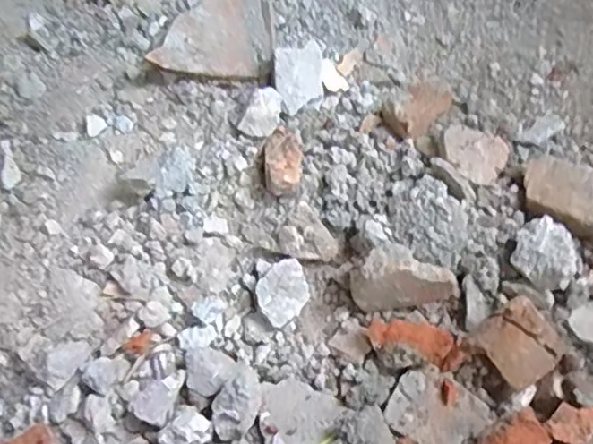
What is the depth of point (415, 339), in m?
0.691
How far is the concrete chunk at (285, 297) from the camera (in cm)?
75.7
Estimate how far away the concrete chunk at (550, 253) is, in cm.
71.7
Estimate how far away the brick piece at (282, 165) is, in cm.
84.0
